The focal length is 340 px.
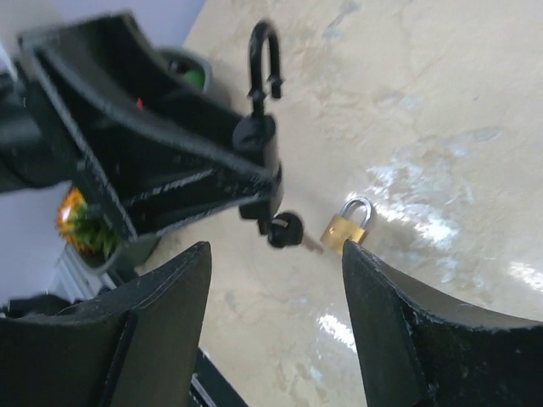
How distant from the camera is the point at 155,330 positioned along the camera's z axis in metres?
0.084

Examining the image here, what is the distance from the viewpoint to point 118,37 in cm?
19.0

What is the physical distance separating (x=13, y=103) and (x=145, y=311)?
15.2 cm

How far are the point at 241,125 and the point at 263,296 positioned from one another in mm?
218

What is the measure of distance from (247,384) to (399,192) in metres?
0.247

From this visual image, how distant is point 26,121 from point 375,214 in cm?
27.0

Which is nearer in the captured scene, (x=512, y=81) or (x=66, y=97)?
(x=66, y=97)

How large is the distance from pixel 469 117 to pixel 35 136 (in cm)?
31.9

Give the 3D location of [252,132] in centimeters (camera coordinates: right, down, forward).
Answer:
(-1.5, -4.3, 18.9)

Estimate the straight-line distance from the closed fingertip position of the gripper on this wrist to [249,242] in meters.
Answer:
0.250

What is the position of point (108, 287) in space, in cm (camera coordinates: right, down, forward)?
(-27.6, 12.9, 53.7)

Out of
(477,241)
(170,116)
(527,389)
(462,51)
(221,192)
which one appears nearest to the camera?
(527,389)

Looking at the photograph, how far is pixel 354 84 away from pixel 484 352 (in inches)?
14.54

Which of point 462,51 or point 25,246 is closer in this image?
point 462,51

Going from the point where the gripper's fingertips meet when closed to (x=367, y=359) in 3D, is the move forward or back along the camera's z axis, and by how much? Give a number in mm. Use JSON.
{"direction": "back", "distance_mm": 44}

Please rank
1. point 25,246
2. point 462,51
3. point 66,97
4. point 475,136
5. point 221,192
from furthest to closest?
point 25,246 > point 462,51 > point 475,136 > point 221,192 > point 66,97

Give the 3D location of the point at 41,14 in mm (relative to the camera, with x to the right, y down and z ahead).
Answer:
(-114, -93, 158)

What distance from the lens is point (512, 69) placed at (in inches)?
11.07

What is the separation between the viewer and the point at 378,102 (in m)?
0.349

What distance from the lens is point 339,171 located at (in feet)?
1.155

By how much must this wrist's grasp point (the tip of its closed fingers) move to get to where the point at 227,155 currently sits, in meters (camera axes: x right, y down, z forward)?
(-0.024, -0.045, 0.019)

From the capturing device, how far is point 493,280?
24.7 centimetres

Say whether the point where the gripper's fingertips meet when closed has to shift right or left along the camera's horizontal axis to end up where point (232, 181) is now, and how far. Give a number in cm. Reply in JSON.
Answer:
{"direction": "left", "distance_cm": 2.3}

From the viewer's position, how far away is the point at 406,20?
0.358 meters

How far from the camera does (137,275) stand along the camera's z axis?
50.8cm

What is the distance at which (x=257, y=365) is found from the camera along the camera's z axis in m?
0.342
